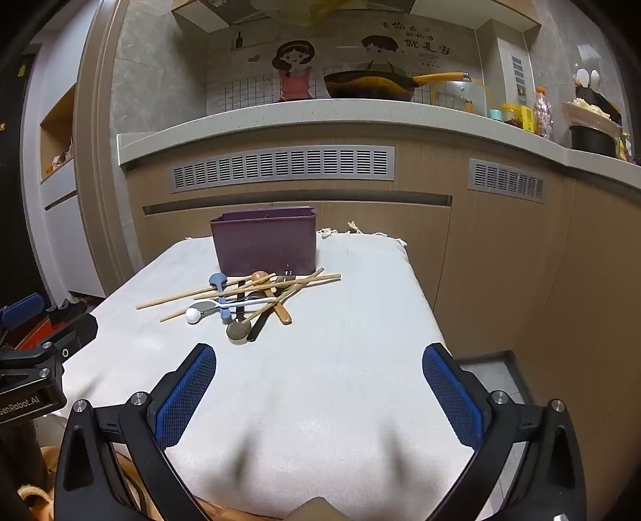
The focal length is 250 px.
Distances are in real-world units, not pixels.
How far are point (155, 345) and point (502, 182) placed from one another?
0.78 m

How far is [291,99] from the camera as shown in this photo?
89.5cm

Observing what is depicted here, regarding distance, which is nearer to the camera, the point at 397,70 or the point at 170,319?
the point at 170,319

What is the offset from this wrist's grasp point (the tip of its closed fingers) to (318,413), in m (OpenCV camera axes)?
(-0.002, 0.089, 0.064)

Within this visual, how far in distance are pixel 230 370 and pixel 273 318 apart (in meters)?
0.10

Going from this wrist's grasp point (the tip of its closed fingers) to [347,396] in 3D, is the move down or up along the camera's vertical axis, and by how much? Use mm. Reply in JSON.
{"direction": "down", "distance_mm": 80}

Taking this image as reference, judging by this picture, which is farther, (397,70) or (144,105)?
(397,70)

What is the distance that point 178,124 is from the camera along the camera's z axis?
755 mm

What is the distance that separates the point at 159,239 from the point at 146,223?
71 mm

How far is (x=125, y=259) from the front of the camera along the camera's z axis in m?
0.59

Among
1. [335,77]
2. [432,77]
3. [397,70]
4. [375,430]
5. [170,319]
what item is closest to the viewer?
[375,430]

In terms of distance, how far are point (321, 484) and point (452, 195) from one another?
595mm

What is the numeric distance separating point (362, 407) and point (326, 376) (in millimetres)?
51

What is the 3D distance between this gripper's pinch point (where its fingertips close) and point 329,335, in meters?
0.17

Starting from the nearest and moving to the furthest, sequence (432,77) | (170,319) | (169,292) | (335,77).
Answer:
(170,319) → (169,292) → (432,77) → (335,77)

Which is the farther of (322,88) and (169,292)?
(322,88)

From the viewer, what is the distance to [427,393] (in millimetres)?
202

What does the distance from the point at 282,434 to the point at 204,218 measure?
584 mm

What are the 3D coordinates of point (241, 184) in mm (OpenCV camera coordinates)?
(-191, -211, 554)

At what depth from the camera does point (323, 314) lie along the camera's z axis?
0.33 metres

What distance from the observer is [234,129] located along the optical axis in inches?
18.56

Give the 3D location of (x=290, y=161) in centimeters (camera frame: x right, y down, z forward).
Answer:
(-6.7, -24.9, 52.0)

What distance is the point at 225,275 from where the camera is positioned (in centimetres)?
40.2

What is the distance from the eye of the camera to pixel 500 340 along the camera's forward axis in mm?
684

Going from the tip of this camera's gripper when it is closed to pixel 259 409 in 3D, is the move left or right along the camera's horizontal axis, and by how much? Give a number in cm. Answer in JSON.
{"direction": "left", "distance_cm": 5.6}

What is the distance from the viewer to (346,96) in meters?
0.62

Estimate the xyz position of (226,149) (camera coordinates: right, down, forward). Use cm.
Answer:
(-22.7, -29.5, 51.6)
